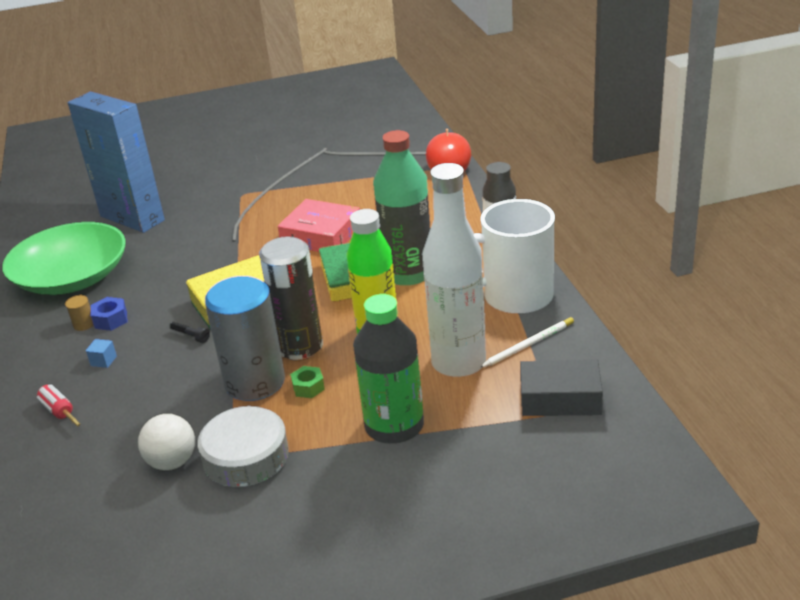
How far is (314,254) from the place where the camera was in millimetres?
1304

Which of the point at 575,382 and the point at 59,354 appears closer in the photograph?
the point at 575,382

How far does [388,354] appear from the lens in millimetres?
938

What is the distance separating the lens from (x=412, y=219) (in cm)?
117.6

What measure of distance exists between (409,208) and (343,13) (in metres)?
1.41

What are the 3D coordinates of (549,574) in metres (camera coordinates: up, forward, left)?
(-0.232, 0.849, -0.127)

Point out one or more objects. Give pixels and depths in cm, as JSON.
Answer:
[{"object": "screwdriver", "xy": [56, 403], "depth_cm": 106.1}]

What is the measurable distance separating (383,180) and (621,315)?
1.56 m

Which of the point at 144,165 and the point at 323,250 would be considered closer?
the point at 323,250

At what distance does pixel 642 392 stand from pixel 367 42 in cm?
167.5

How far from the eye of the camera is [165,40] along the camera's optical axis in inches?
181.74

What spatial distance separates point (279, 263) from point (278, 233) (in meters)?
0.32

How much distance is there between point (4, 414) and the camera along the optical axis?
3.563 ft

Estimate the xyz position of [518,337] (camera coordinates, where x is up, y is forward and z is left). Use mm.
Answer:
(-42, 1123, -133)

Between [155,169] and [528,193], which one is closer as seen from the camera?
[155,169]

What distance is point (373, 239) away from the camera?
1071 mm

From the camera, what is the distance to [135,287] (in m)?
1.27

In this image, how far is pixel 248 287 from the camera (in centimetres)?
102.8
